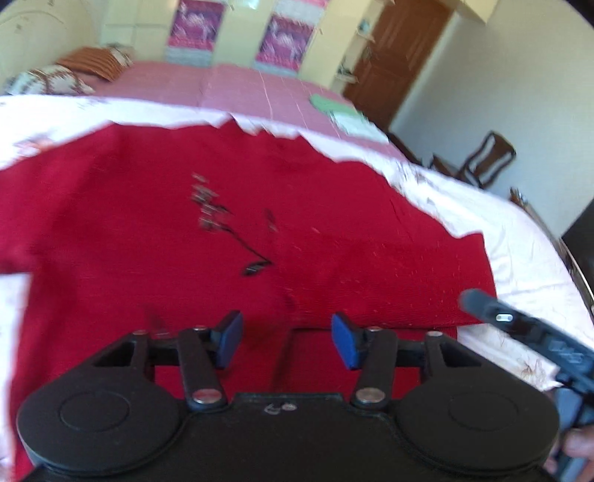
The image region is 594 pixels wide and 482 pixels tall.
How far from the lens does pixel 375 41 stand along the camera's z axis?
207.3cm

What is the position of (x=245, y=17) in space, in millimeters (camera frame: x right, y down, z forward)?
(-311, -1762, 1495)

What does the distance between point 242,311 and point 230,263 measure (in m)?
0.035

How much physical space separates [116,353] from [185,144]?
0.726ft

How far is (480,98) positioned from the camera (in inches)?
70.11

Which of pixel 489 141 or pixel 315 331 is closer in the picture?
pixel 315 331

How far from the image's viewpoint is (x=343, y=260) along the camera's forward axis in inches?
8.00

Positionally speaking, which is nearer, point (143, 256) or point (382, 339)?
point (382, 339)

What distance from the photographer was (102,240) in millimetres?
149

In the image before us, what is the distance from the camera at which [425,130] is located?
2512mm

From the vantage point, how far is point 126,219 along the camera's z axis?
16.6 centimetres

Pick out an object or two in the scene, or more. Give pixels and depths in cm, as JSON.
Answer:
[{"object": "bed", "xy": [520, 237], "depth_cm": 44.5}, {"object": "red garment", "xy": [222, 207], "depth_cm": 20.5}]

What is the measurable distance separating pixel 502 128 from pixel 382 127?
1.527 meters

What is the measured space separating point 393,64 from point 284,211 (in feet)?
10.071

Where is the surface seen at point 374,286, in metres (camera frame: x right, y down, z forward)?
(0.064, 0.026, 0.195)

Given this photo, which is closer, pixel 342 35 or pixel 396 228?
pixel 396 228

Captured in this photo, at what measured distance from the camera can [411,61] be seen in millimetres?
2257

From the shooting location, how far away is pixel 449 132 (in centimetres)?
221.9
